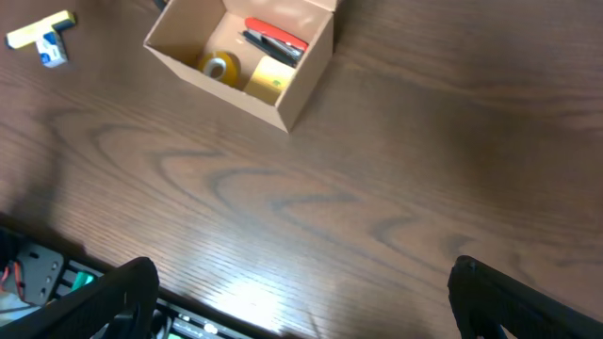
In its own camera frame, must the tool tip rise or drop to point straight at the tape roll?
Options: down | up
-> up
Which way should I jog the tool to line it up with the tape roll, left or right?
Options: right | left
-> left
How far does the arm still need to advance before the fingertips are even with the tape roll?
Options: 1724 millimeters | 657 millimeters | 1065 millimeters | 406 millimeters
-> 406 millimeters
